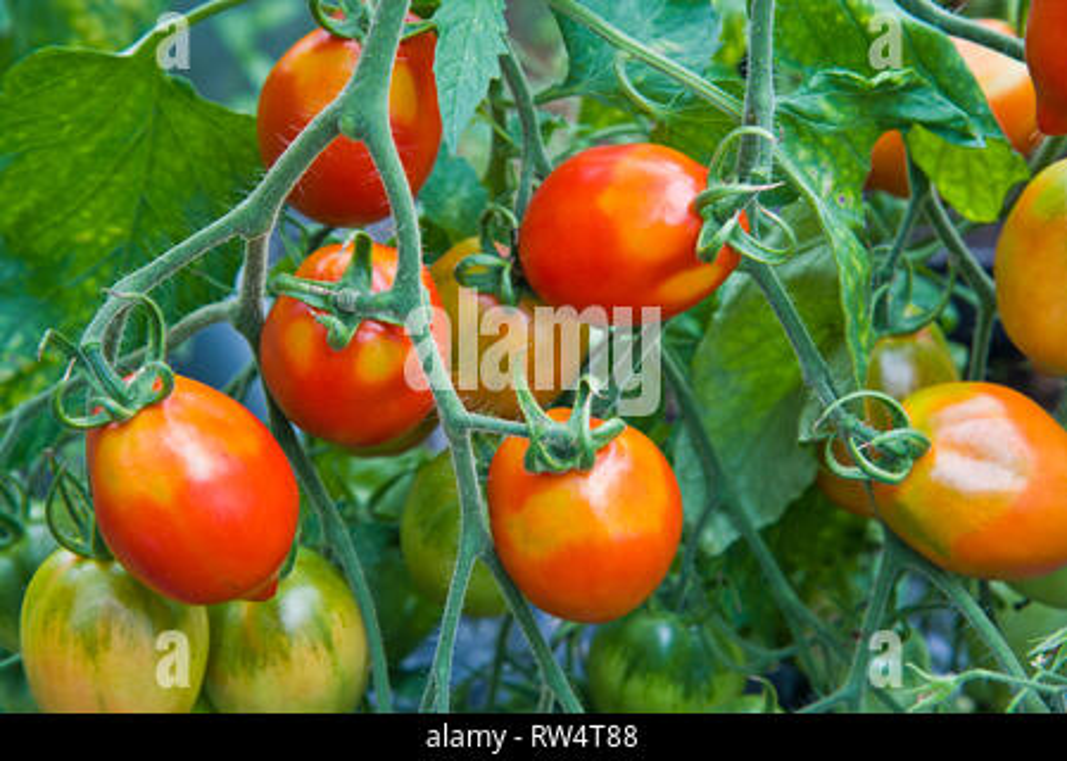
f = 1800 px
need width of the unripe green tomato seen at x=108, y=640 Probably around 5.1 centimeters.
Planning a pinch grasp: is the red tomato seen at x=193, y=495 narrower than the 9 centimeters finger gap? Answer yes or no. Yes.
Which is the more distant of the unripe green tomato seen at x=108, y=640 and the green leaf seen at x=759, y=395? The green leaf sits farther back.
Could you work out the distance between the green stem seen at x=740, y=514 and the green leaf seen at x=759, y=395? Straight line: 3.7 centimeters.
